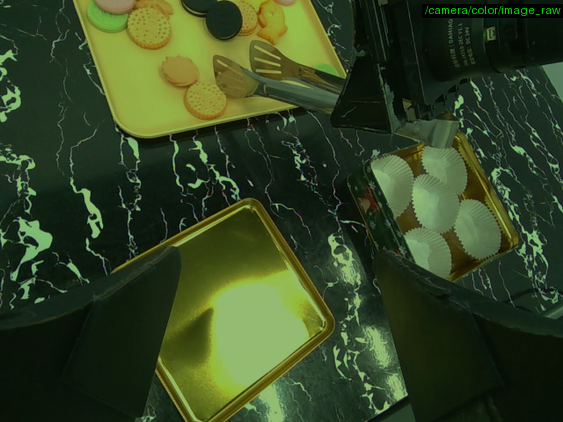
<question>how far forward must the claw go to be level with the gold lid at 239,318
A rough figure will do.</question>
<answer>0.07 meters.</answer>
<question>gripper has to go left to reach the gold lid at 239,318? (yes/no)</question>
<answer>yes</answer>
